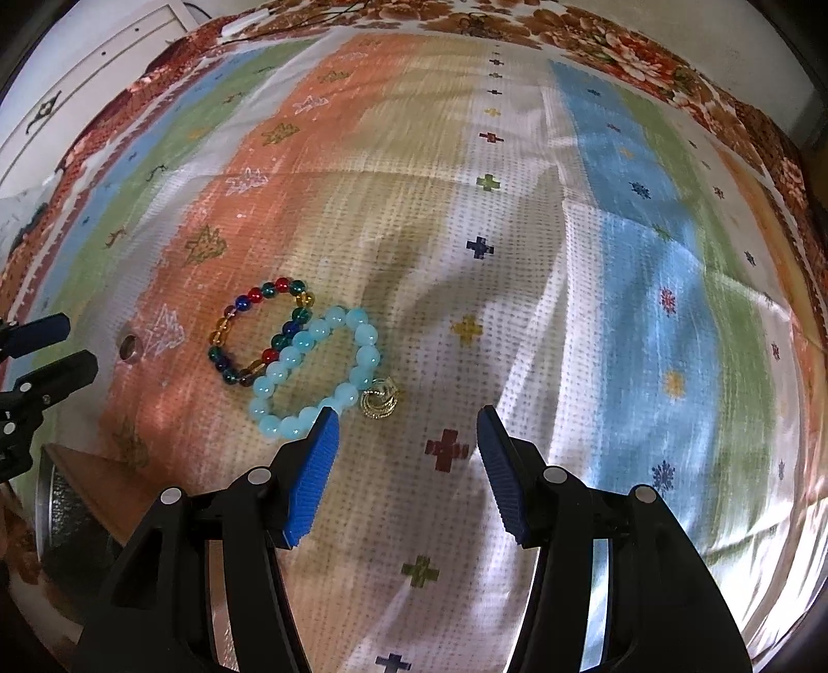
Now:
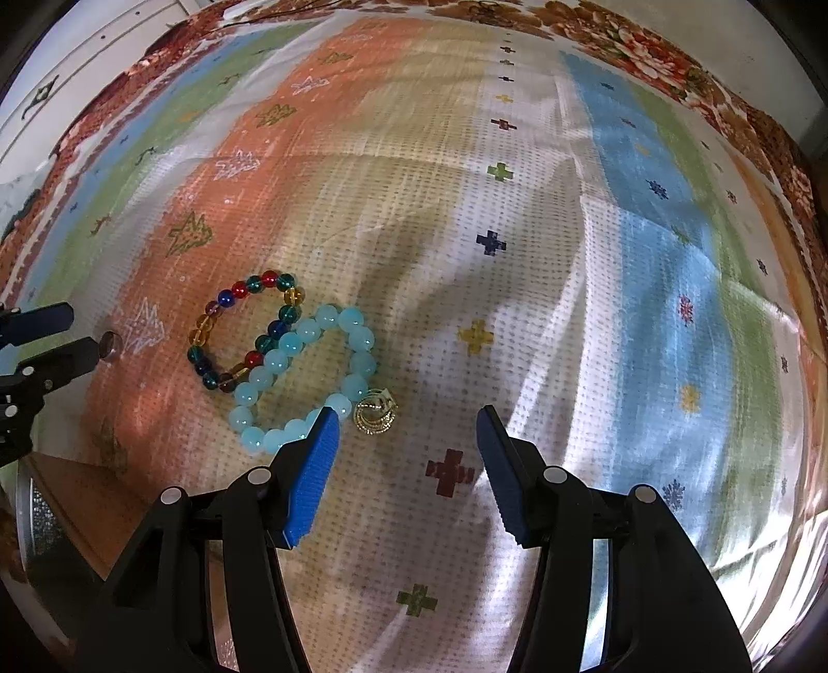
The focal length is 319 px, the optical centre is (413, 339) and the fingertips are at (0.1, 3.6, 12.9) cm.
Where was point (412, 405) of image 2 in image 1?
[412, 391]
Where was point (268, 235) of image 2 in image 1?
[279, 246]
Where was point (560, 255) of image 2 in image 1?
[543, 256]
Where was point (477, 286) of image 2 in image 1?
[468, 285]
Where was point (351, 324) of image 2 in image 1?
[356, 323]
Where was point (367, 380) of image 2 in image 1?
[372, 371]
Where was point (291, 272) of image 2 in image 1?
[301, 278]
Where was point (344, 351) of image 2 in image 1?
[351, 347]
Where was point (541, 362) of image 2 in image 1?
[527, 350]
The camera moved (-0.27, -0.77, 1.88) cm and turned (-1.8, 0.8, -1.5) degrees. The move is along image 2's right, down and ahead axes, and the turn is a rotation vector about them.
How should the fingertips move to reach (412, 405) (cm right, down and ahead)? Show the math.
Same point in image 1: (412, 391)
Lens distortion: small
With the camera's turn undone = (412, 391) rotated by (1.8, -0.8, 1.5) degrees = (406, 381)
Disparity in y = 381 - 405 = -24 px
Pixels from centre = 381 - 339 = 42 px
Depth = (focal length * move down - pixels from centre * move ahead) / disparity = (319 * (-0.77) - 42 * 1.88) / (-24) = (-245.63 - 78.96) / (-24) = -324.59 / (-24) = 13.5 cm
Right of the camera = (x - centre x) * depth / focal length = (412 - 413) * 13.5 / 319 = 0.0 cm
Down from the camera = (y - centre y) * depth / focal length = (405 - 339) * 13.5 / 319 = 2.8 cm
From the fingertips = (right, down, depth) - fingertips = (0.0, 2.8, 13.5) - (0.1, 3.6, 12.9) = (-0.1, -0.8, 0.6) cm
Would the fingertips close on that exact spot? maybe
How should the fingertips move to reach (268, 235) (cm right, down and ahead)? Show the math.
Same point in image 1: (279, 246)
Lens distortion: too large to triangulate
Estimated depth ~ 16.3 cm
Right of the camera ~ -8.3 cm
Down from the camera ~ -5.9 cm
From the fingertips = (right, down, depth) - fingertips = (-8.3, -5.9, 16.3) - (0.1, 3.6, 12.9) = (-8.4, -9.5, 3.4) cm
Would the fingertips close on that exact spot? no
